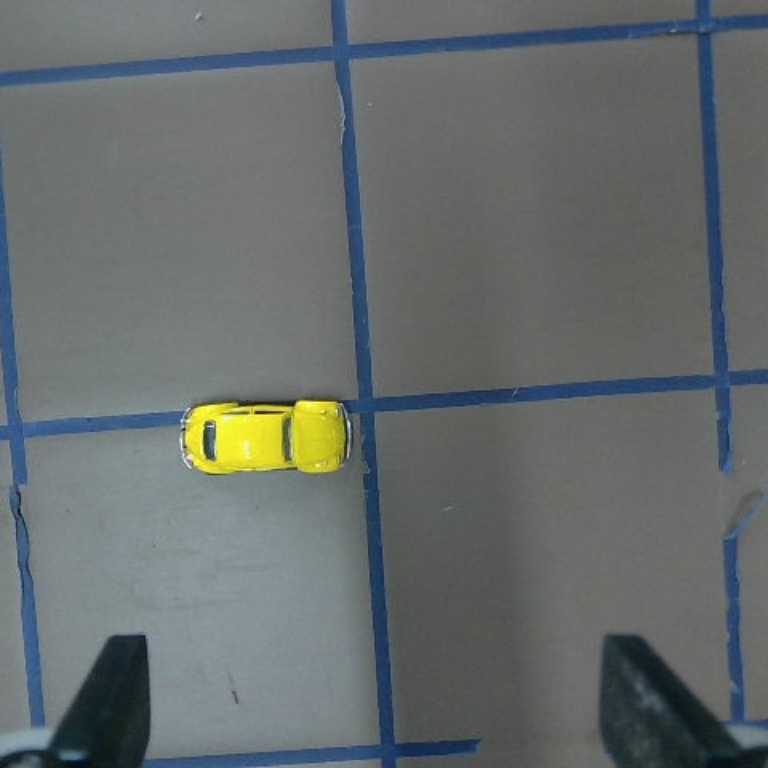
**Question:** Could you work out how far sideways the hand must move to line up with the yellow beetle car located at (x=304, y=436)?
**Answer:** Left 0.7 in

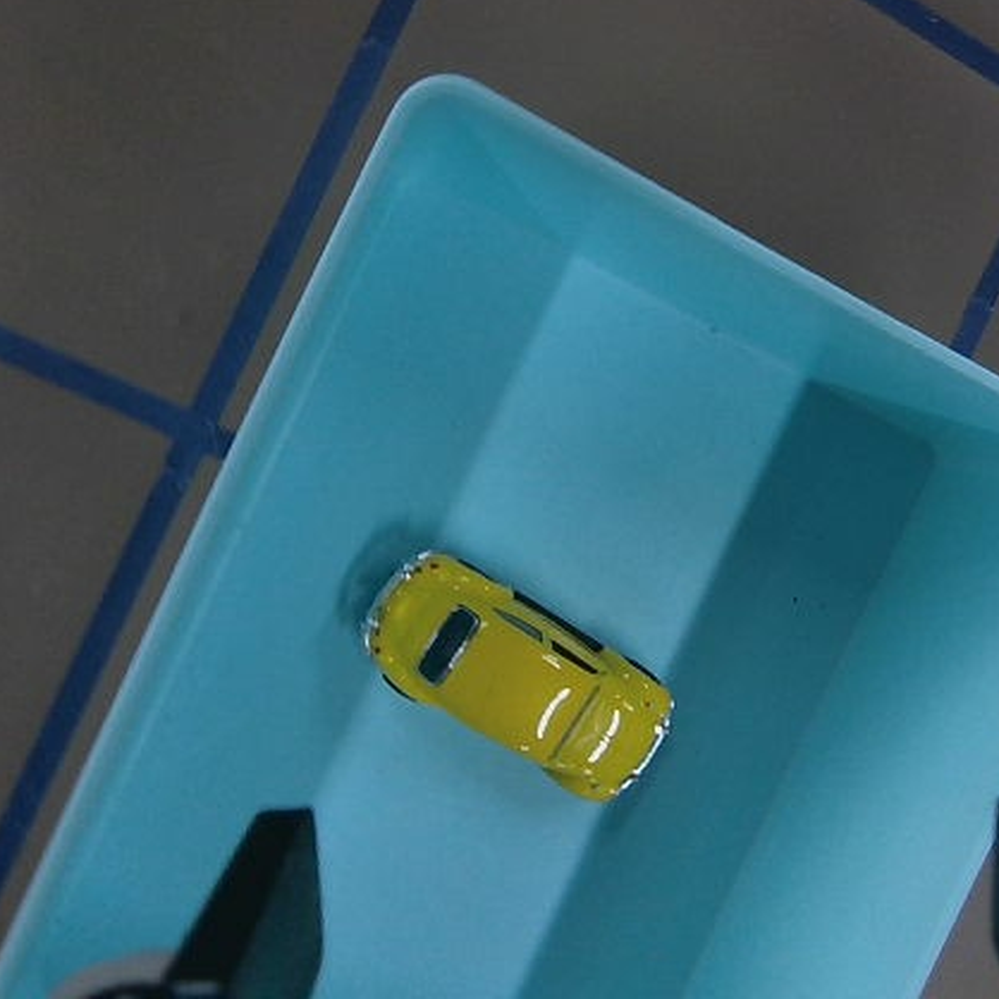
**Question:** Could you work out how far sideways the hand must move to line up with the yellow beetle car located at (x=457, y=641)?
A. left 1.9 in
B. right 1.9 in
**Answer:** A

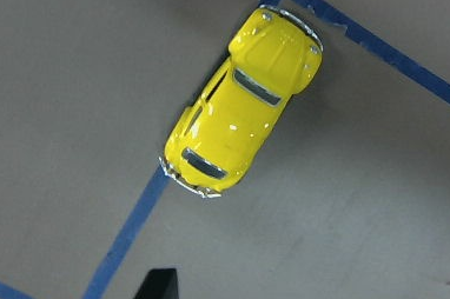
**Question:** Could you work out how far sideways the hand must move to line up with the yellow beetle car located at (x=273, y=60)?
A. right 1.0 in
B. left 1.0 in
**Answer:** B

